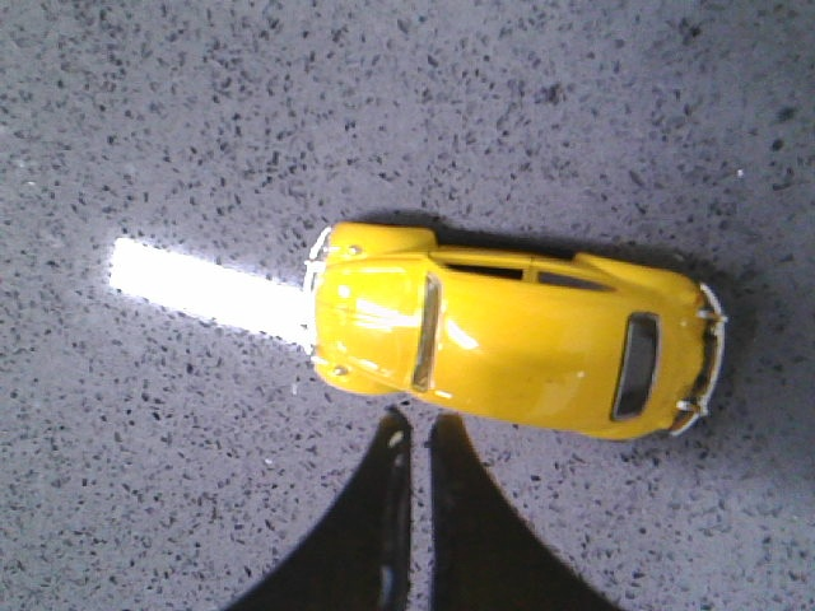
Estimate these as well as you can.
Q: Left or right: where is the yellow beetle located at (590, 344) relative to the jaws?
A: right
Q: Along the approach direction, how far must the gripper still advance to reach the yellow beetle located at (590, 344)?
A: 0.033 m
